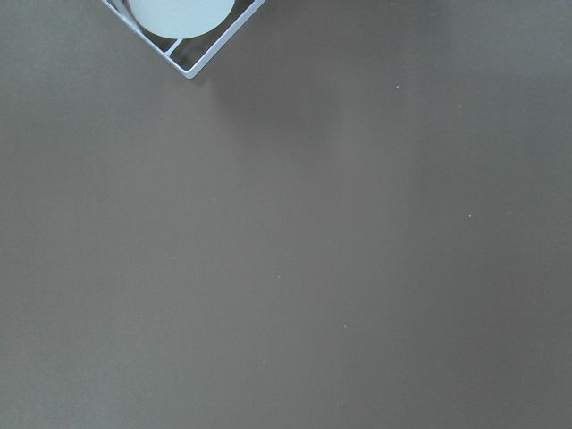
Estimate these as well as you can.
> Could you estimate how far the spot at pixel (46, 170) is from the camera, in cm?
36.3
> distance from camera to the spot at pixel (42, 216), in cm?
36.2
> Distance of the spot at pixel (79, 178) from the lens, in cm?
36.4
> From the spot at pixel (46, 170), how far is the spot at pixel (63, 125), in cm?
4.2
